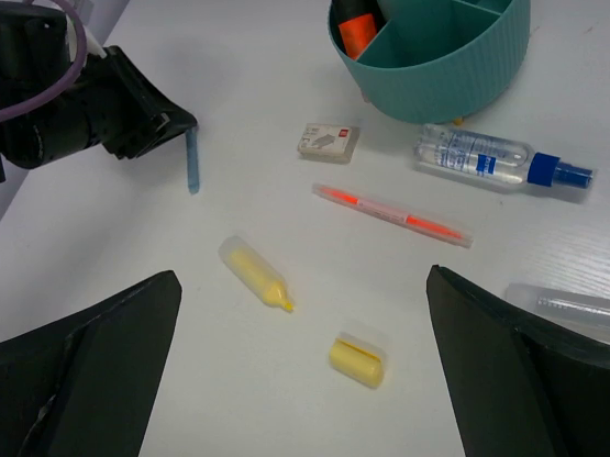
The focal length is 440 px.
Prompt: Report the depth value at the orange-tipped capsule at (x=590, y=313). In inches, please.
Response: ~11 inches

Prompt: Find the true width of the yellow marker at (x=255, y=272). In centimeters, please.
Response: ~3 centimeters

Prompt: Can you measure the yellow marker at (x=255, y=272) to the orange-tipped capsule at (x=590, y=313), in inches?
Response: ~10 inches

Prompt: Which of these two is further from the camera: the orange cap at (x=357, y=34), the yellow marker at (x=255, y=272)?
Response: the yellow marker

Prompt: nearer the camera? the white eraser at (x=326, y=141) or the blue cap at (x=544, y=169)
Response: the blue cap

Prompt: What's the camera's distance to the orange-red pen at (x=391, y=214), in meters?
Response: ~0.36 meters

